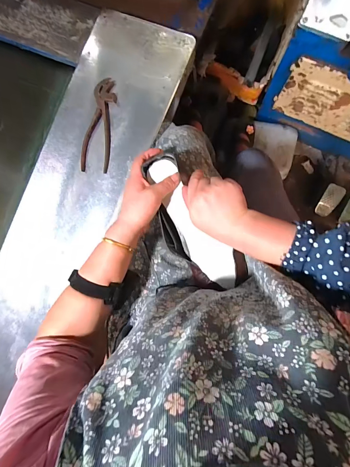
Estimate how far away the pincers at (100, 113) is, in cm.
55.5
